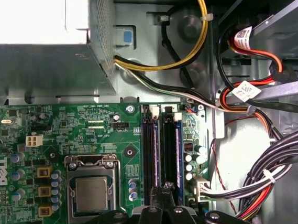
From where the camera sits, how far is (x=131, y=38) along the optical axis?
223mm

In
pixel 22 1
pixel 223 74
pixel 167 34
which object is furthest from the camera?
pixel 167 34

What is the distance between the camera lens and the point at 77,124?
204mm

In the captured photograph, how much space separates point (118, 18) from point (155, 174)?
6.58 inches

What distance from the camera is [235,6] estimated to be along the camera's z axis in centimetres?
18.7

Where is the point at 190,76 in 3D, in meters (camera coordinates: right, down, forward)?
(0.046, -0.038, 0.227)

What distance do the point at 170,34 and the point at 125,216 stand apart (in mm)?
188

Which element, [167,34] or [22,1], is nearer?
[22,1]

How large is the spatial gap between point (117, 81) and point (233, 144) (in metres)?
0.147

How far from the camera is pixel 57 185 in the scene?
0.192m

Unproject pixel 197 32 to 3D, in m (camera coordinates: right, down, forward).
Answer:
(0.053, -0.088, 0.230)

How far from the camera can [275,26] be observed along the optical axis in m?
0.146

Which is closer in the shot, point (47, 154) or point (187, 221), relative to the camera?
point (187, 221)

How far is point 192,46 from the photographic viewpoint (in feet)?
0.750

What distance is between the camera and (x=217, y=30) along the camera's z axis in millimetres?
224

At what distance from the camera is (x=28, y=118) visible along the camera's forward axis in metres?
0.200

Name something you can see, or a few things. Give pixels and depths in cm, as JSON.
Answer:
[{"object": "processor", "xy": [90, 194], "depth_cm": 19.7}, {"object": "green motherboard", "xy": [61, 128], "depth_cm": 20.2}]

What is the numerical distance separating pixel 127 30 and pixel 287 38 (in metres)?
0.150
